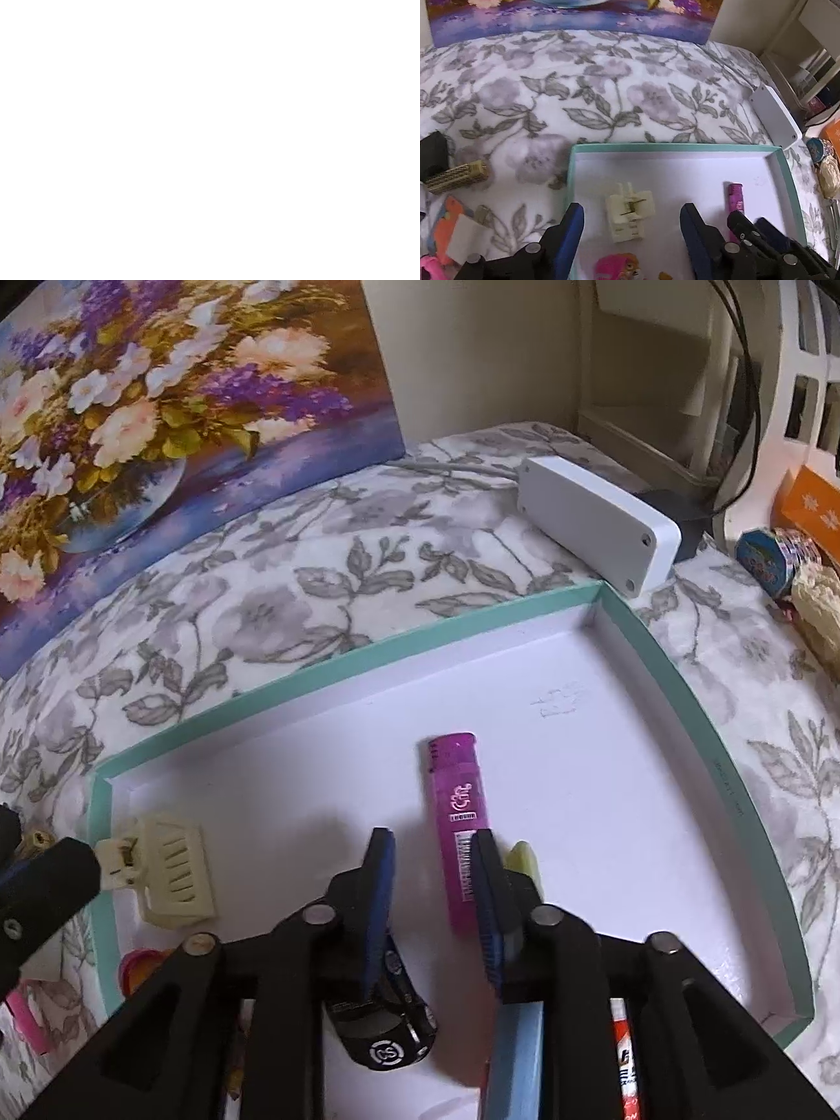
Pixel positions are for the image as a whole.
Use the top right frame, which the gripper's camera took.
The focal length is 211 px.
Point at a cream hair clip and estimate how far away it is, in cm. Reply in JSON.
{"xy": [629, 215], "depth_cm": 15.4}
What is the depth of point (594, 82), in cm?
26.3
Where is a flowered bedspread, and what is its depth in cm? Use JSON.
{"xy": [562, 82], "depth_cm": 25.3}
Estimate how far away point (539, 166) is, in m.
0.200
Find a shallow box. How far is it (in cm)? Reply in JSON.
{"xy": [786, 171], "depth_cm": 23.9}
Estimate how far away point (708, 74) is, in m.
0.327
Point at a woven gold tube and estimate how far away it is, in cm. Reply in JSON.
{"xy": [457, 180], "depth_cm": 15.5}
